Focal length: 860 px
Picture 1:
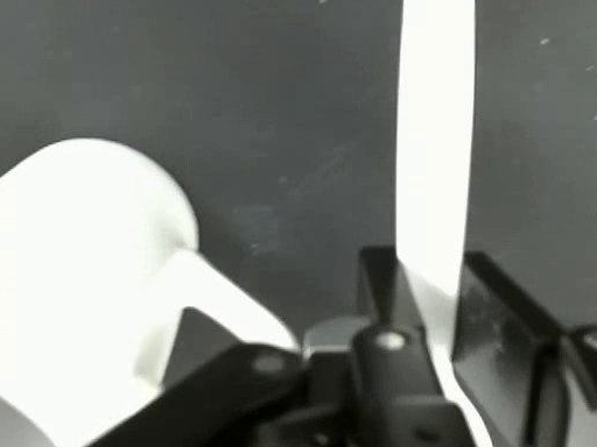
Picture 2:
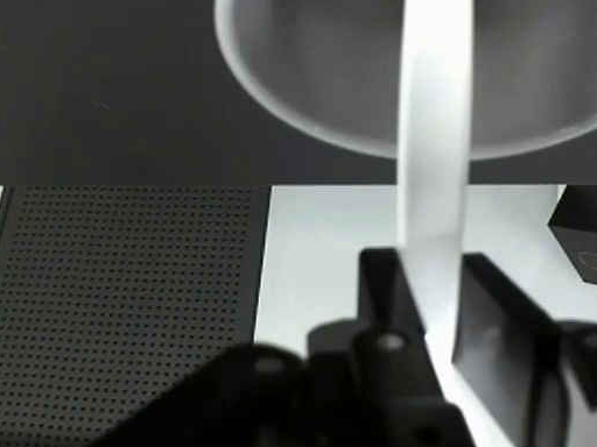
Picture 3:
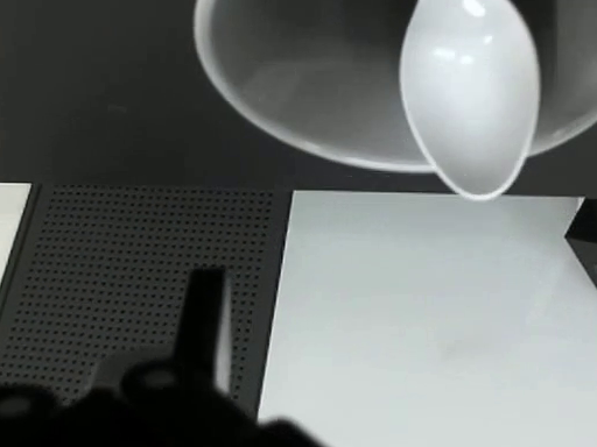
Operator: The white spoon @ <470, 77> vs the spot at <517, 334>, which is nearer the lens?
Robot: the white spoon @ <470, 77>
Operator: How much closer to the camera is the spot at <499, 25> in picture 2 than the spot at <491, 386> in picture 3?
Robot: 63.0 centimeters
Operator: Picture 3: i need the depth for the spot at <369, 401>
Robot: 82.5 centimeters
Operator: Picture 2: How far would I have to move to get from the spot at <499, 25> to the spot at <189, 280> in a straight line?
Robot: 69.8 centimeters
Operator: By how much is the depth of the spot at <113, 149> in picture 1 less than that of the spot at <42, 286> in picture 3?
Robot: 60.6 centimeters
